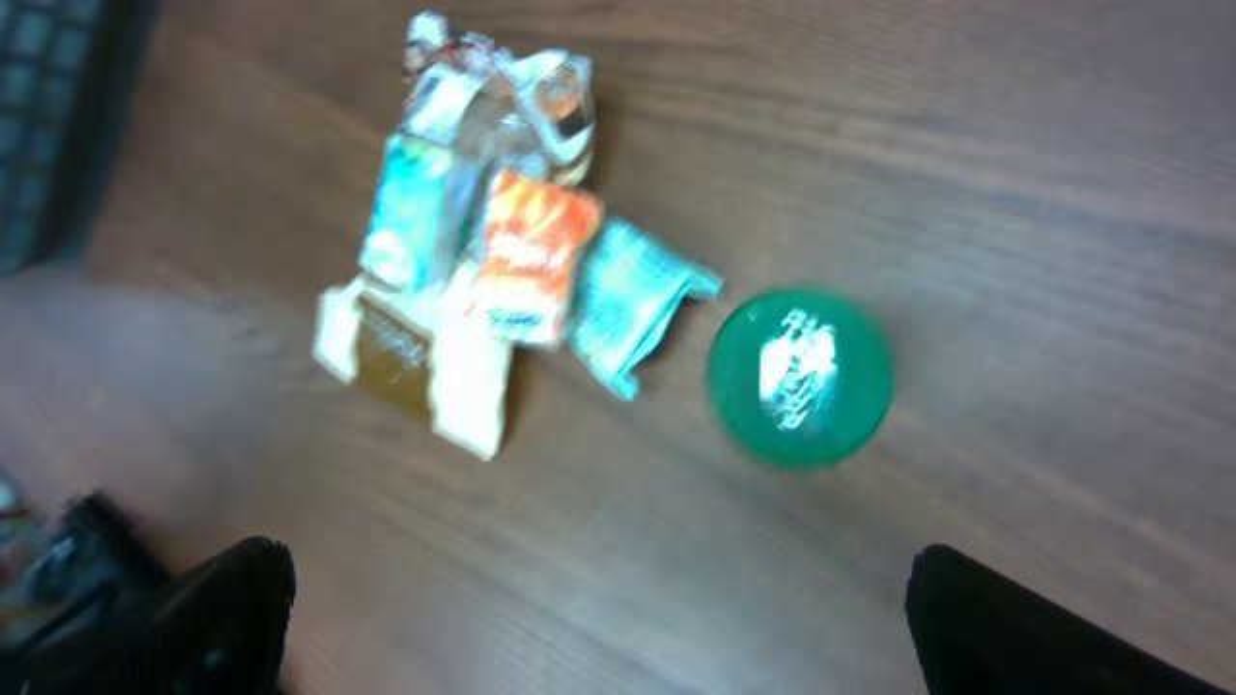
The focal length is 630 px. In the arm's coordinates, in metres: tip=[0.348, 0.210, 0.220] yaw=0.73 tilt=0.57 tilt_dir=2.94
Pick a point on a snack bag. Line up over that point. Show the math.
Snack bag: at (543, 219)
Where the gripper would land: (752, 449)
Gap right in the picture ≈ -0.097 m
Gap up in the picture ≈ 0.096 m
Picture right, in the arm's axes = (cos(yaw), sin(yaw)) = (cos(0.73), sin(0.73)) = (0.745, 0.667)
Picture up, in the arm's axes = (-sin(yaw), cos(yaw)) = (-0.667, 0.745)
Move = gap right * picture right + gap up * picture up = -0.097 * (0.745, 0.667) + 0.096 * (-0.667, 0.745) = (-0.136, 0.007) m
New position = tip + move = (0.348, 0.210) + (-0.136, 0.007) = (0.212, 0.217) m
Length of the move = sqrt((-0.136)^2 + 0.007^2) = 0.136 m
Lined up before moving (within 0.02 m)? 0.136 >= 0.02, so no
